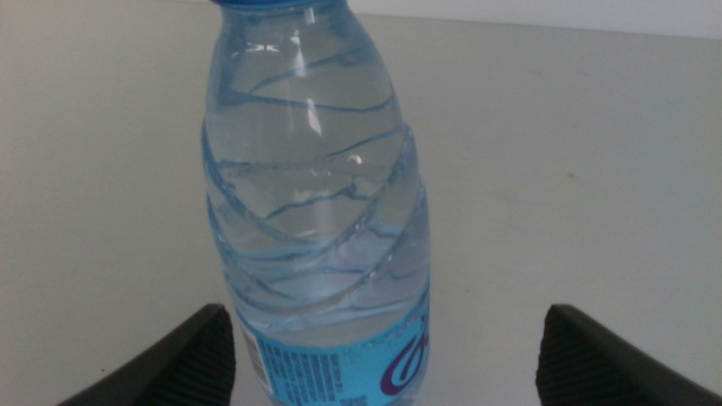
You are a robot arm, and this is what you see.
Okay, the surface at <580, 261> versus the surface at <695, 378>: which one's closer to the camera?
The surface at <695, 378>.
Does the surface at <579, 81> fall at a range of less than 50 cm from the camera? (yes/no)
Yes.
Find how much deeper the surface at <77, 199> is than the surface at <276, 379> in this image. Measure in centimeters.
14.2 cm.
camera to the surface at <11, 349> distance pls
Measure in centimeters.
22.6 cm.
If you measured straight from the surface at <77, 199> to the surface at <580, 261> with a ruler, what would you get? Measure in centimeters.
28.3 cm.
